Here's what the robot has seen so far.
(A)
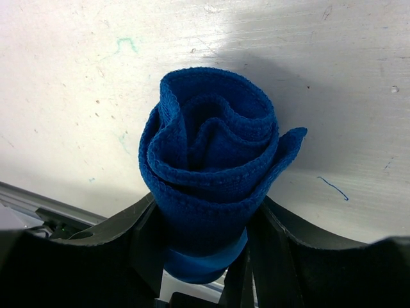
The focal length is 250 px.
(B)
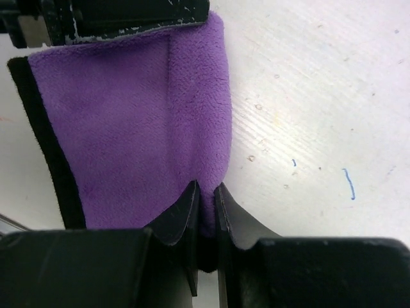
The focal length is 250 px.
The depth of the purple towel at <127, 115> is 16.1 cm.
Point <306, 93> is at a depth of 17.6 cm.
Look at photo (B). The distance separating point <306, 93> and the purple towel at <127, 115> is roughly 12.3 cm.
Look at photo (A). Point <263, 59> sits 12.0 cm from the camera.
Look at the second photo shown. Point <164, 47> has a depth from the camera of 15.6 cm.
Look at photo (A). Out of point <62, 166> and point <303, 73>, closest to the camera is point <303, 73>.
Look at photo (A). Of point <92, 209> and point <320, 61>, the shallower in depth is point <320, 61>.
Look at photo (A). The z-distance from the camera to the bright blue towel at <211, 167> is 10.4 cm.
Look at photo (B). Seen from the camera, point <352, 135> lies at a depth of 17.9 cm.
